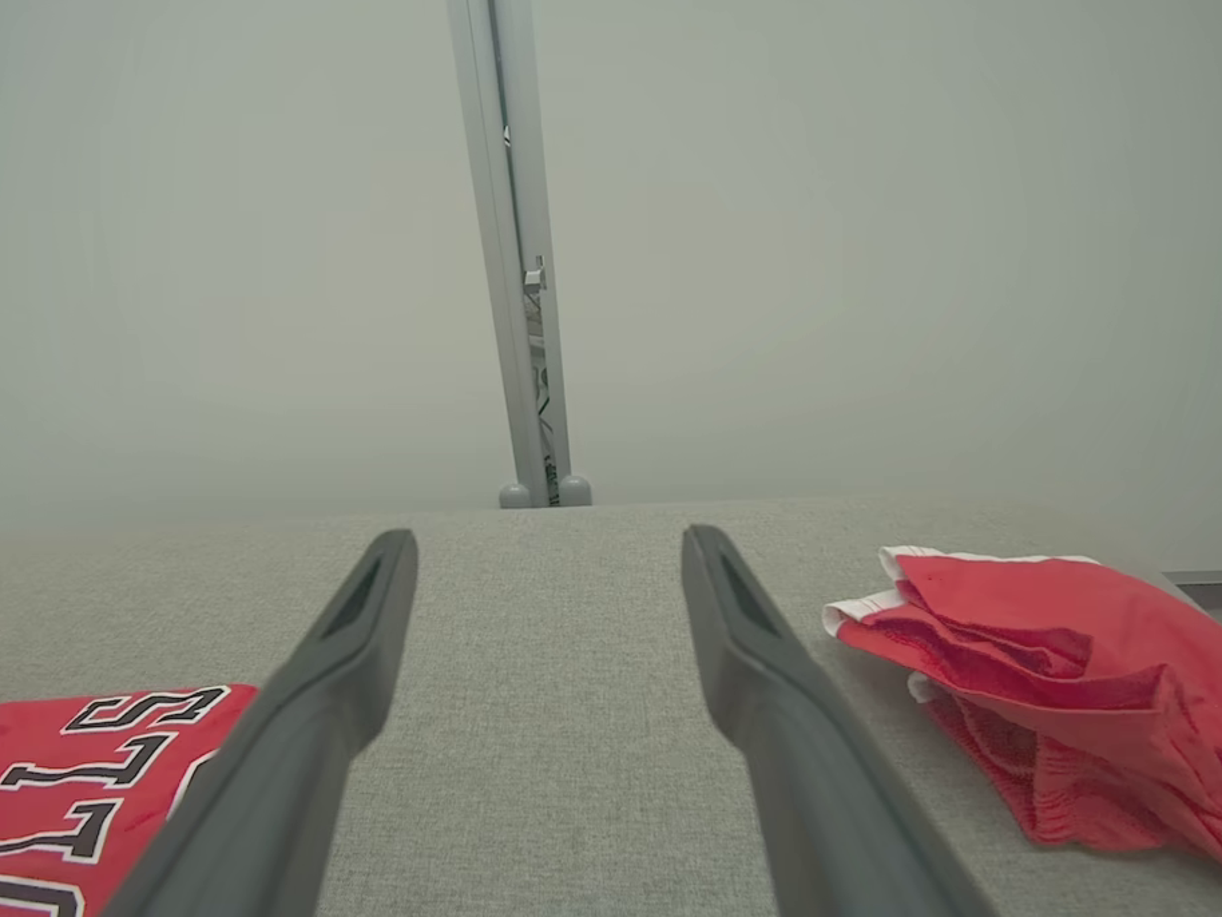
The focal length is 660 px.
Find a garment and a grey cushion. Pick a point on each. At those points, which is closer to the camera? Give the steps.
Garment: at (1145, 738), depth ~ 19.1 cm
Grey cushion: at (550, 788), depth ~ 26.8 cm
Compare the depths: 19.1 < 26.8
Answer: garment
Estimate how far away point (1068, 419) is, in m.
0.705
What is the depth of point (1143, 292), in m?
0.640
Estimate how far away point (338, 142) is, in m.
0.658
